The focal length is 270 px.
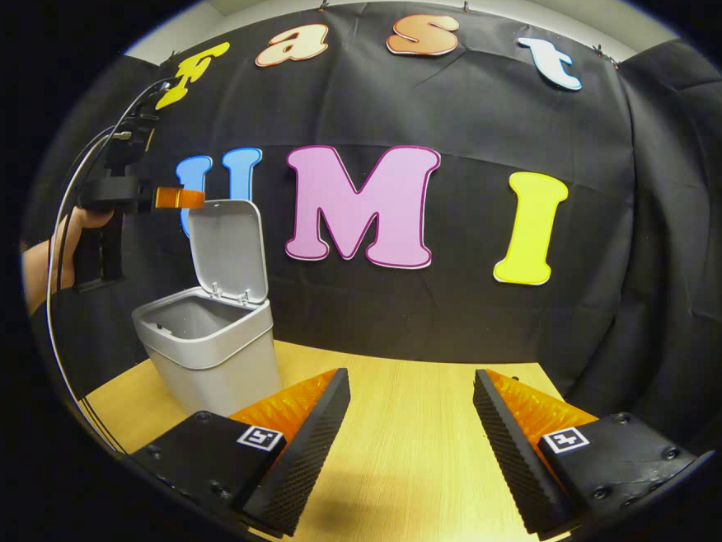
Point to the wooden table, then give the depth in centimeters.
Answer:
[408,426], 43.0 centimeters

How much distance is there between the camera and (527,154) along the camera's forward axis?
44.3 centimetres

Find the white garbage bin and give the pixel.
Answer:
(212, 360)

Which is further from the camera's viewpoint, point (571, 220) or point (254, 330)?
point (571, 220)

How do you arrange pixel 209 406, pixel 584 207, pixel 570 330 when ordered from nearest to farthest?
pixel 209 406, pixel 584 207, pixel 570 330

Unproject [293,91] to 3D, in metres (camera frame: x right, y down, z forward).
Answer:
(-0.197, -0.502, 0.499)

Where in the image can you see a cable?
[49, 294]

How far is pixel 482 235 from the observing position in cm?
50.9

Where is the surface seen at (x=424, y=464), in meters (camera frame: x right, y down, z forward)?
(0.090, 0.379, 0.326)

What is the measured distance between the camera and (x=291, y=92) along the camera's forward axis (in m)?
0.50

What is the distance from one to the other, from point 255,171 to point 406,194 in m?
0.37

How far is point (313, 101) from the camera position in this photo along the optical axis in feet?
1.64

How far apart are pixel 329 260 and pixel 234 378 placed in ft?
1.17

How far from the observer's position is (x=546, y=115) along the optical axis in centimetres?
40.3

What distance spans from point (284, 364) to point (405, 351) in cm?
32.8

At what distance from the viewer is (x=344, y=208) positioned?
54.2 centimetres

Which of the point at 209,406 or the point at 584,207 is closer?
the point at 209,406

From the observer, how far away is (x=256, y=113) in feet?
1.73

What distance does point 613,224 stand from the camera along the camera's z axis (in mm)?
432

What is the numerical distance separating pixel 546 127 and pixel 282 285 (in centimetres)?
78.9
